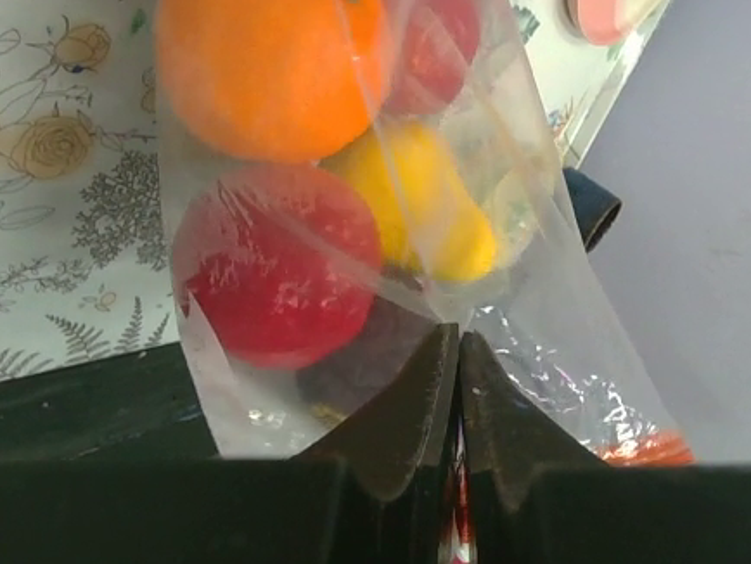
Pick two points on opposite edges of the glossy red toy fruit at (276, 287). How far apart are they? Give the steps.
Actual span ≈ 6.1 cm
Opposite edges: (276, 166), (276, 367)
Apparent span = 367 − 166 = 201 px
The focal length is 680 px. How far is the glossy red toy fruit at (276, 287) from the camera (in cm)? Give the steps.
Distance from the camera = focal length × actual span / apparent span = 680 × 6.1 / 201 = 20.6 cm
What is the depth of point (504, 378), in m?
0.11
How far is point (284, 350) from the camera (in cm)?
20.6
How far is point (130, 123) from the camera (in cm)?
26.8
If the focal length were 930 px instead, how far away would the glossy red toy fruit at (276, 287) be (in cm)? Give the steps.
Distance from the camera = focal length × actual span / apparent span = 930 × 6.1 / 201 = 28.2 cm
